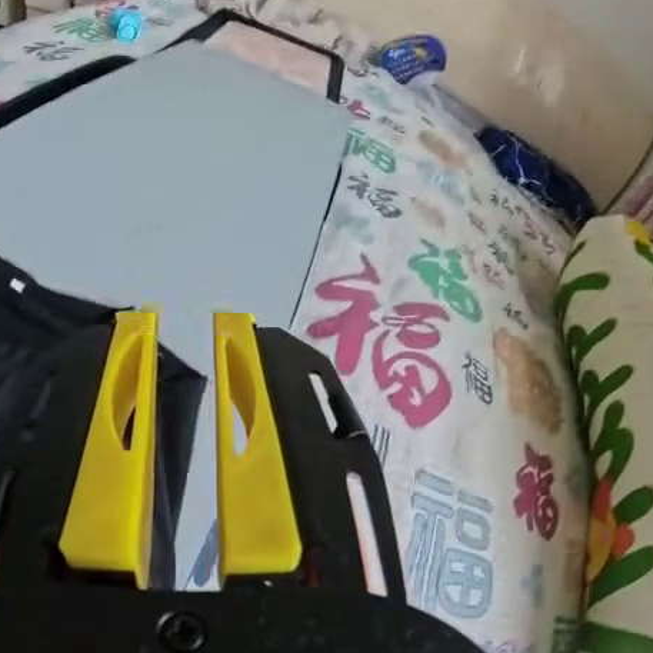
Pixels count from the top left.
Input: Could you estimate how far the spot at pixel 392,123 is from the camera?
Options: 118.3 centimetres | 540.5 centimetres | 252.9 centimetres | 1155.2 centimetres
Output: 118.3 centimetres
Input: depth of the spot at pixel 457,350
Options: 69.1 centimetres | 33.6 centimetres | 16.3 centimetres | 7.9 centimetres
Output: 69.1 centimetres
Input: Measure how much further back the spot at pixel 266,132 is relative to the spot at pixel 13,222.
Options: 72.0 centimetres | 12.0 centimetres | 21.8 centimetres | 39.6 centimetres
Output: 39.6 centimetres
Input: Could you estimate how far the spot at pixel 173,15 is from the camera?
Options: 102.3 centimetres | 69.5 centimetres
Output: 102.3 centimetres
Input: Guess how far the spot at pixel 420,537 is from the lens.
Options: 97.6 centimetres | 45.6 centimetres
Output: 45.6 centimetres
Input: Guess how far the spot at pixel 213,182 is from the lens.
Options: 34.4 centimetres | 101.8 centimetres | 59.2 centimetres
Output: 59.2 centimetres
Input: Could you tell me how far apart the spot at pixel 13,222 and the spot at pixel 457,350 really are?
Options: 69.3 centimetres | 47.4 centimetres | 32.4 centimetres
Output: 69.3 centimetres
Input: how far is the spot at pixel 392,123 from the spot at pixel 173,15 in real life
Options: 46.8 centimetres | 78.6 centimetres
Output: 78.6 centimetres
